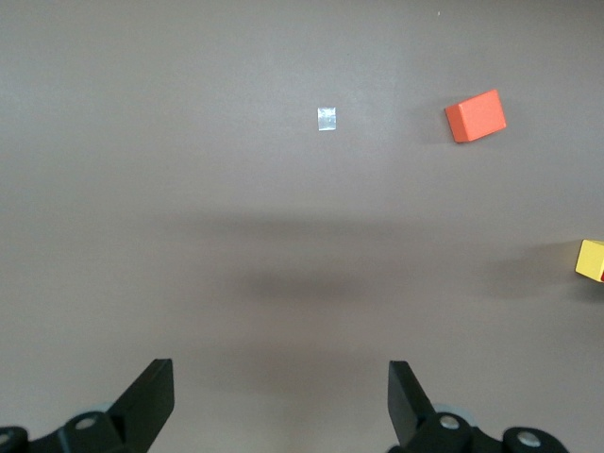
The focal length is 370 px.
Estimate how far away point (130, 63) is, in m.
0.490
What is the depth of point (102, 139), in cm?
51.2
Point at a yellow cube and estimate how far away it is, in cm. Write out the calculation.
Pixel: (590, 264)
Endpoints: (589, 240), (589, 276)
Apparent size = 276 - 240 = 36 px
Physical size: about 5.2 cm
Depth = focal length * physical size / apparent size = 370 * 5.2 / 36 = 53.4 cm
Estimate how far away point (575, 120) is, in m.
0.493
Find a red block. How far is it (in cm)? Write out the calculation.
Pixel: (477, 117)
Endpoints: (469, 98), (483, 136)
Apparent size = sqrt((483 - 469)^2 + (136 - 98)^2) = 40 px
Physical size: about 5.0 cm
Depth = focal length * physical size / apparent size = 370 * 5.0 / 40 = 46.2 cm
